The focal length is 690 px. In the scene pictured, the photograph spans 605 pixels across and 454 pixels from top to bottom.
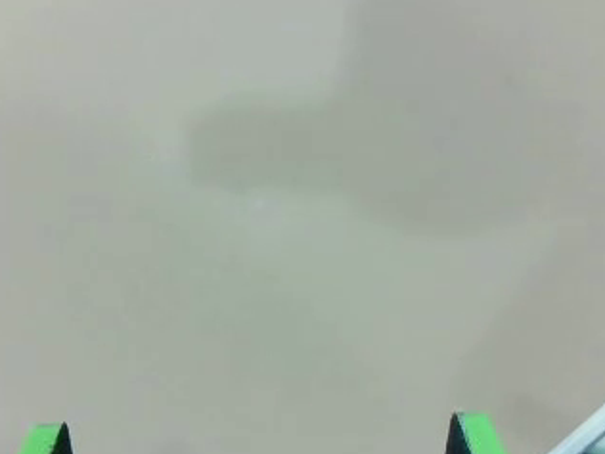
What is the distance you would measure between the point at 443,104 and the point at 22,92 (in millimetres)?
182

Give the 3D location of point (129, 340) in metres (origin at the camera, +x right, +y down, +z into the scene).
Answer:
(-0.082, 0.054, 0.321)

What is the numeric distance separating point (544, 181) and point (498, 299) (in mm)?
57

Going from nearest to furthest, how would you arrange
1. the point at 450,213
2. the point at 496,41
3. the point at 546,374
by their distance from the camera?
1. the point at 496,41
2. the point at 450,213
3. the point at 546,374

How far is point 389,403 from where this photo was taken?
0.323 m

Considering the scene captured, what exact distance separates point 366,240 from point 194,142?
0.084m

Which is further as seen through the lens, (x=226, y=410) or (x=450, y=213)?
(x=226, y=410)

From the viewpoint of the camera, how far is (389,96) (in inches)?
11.05

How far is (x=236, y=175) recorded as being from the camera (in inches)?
11.56

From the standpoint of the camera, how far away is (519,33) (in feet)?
0.885

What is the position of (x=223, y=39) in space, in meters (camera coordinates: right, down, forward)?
(-0.032, -0.077, 0.277)

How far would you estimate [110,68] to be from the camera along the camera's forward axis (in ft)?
0.925

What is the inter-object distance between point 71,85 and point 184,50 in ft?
0.172

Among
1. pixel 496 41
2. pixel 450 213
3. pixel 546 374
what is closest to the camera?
pixel 496 41

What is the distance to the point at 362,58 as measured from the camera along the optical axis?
0.907 feet

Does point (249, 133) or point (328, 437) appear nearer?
point (249, 133)

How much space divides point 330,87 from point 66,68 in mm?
113

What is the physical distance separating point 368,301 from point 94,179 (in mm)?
133

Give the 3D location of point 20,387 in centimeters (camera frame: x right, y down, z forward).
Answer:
(-14.5, 8.3, 33.3)

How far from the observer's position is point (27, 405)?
0.336 m

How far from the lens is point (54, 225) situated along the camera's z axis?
11.99 inches

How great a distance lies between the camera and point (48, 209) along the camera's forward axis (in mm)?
303
